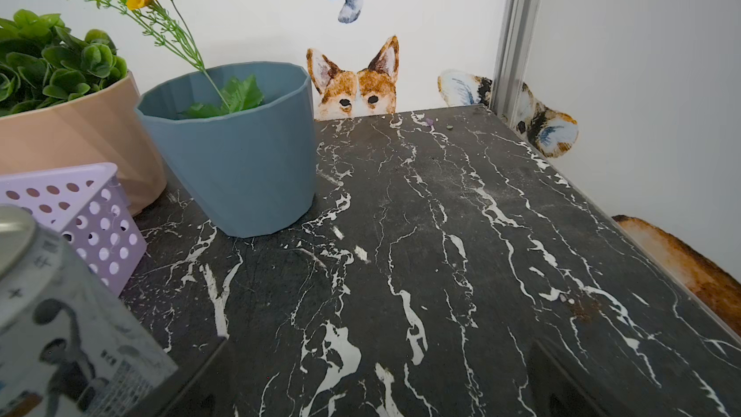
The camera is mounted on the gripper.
Estimate depth: the slim silver can. In metres, please. Round it. Tell me briefly.
=> It's 0.09 meters away.
The slim silver can on the left side of the tool?
=> yep
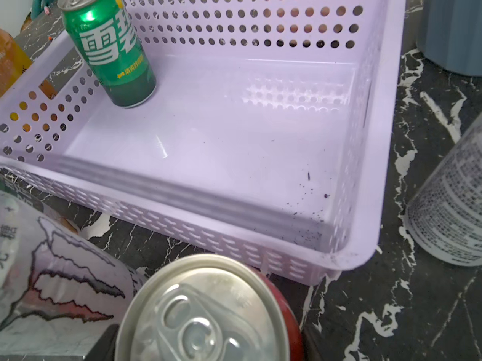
Estimate depth: the green can at 98,22. In metres, please. Round it. Tell me briefly.
=> It's 0.25 meters away.
The green can at 98,22 on the left side of the tool?
=> yep
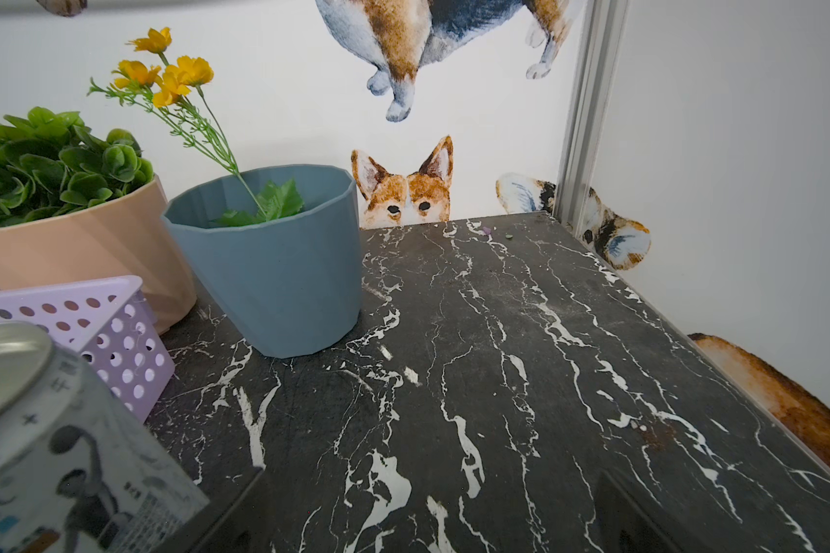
Estimate depth: the slim silver can. In metres, please. Round it. Tell me briefly.
=> It's 0.09 meters away.
The slim silver can on the left side of the tool?
=> yep
